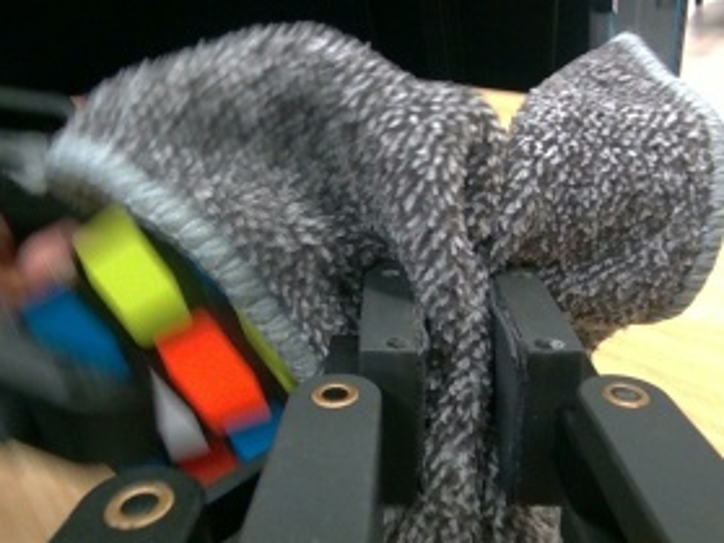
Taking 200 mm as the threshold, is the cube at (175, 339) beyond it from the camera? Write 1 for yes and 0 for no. 0
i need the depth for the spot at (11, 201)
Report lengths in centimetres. about 15.8 cm
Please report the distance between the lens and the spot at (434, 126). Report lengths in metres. about 0.085 m
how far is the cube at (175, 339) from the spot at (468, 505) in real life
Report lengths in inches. about 2.4 in
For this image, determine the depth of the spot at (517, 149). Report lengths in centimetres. about 9.2 cm
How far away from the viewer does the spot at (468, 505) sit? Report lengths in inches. about 3.1 in
